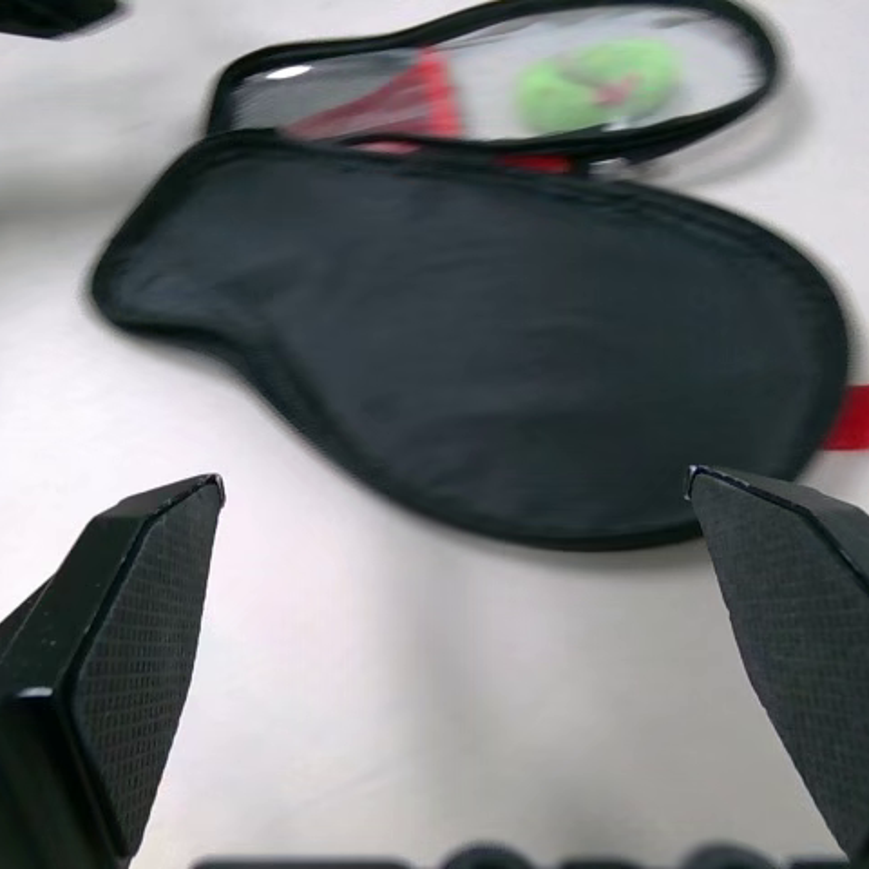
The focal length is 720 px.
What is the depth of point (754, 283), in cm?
24.3
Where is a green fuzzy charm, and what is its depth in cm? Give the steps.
Pixel: (620, 80)
Opposite edges: (519, 101), (680, 68)
Size in pixels = sqrt((680 - 519)^2 + (101 - 68)^2) = 164 px
Physical size: about 7.9 cm
Depth = focal length * physical size / size in pixels = 720 * 7.9 / 164 = 34.7 cm
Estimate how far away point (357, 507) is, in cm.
21.2
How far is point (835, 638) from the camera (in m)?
0.071
